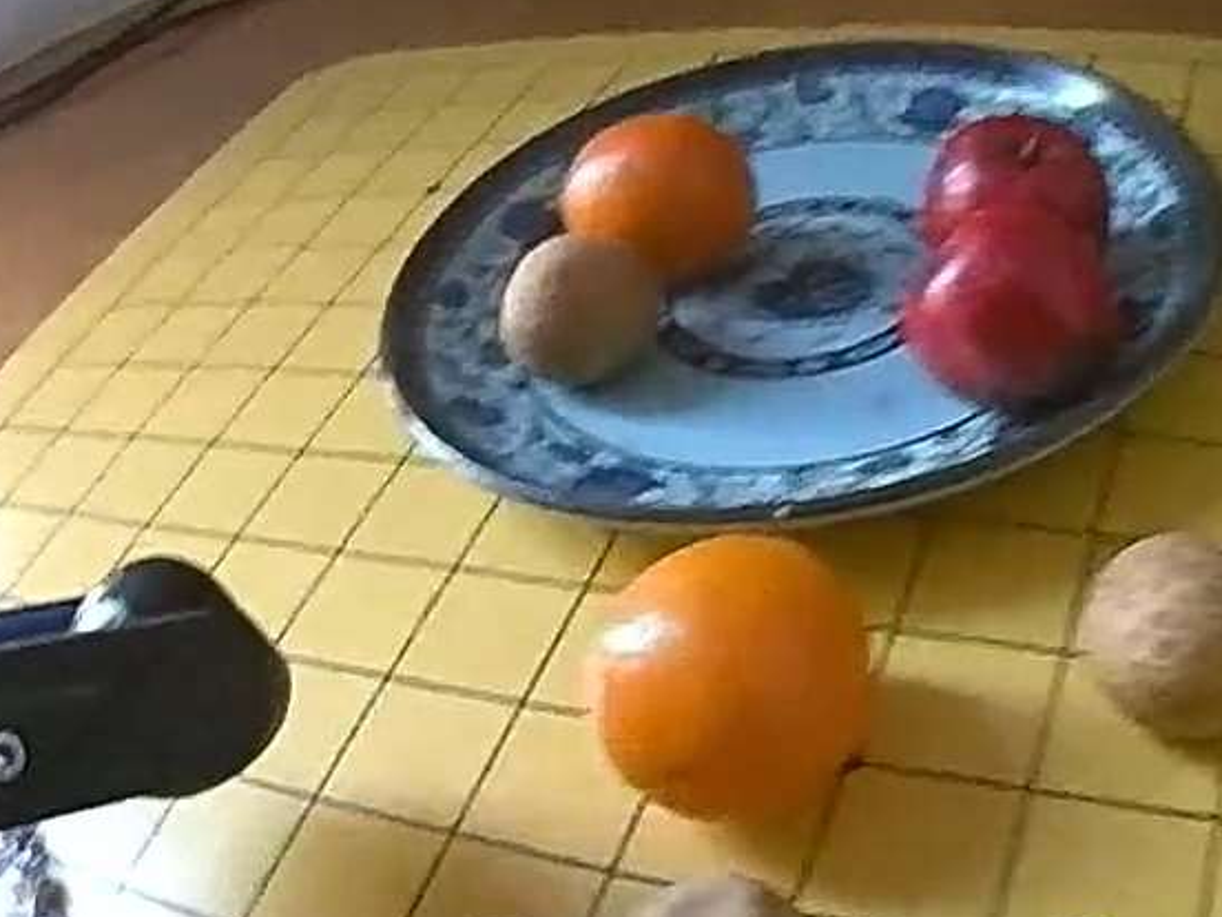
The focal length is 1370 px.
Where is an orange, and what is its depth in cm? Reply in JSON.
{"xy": [731, 667], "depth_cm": 15.0}
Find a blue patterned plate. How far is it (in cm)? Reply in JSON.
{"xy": [780, 397], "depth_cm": 21.8}
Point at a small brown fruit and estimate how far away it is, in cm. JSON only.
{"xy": [1187, 647], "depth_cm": 15.2}
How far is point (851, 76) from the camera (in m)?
0.279
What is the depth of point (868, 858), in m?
0.162
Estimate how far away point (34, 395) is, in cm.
27.4
